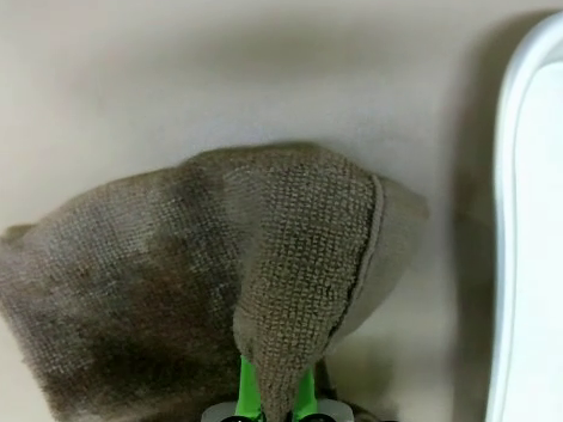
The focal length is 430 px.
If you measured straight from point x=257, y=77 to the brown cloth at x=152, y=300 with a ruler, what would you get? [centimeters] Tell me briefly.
About 8.1 cm apart.
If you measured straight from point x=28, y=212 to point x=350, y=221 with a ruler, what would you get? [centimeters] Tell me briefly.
About 11.6 cm apart.
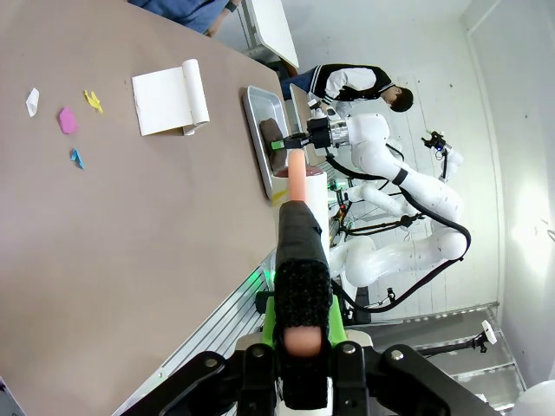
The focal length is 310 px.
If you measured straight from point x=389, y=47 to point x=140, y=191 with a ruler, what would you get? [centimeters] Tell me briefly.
About 370.9 cm apart.
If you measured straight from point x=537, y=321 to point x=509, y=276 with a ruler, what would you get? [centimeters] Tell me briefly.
About 85.9 cm apart.
